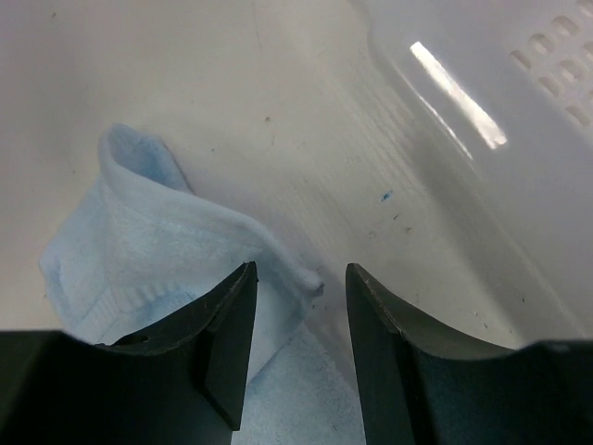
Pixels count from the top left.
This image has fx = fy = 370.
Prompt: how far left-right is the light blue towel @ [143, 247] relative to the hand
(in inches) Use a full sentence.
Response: The left/right displacement of the light blue towel @ [143, 247] relative to the tool tip is 2.8 inches left.

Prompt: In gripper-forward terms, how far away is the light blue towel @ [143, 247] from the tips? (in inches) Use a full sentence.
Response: The remaining forward travel before the fingers are even with the light blue towel @ [143, 247] is 0.7 inches.

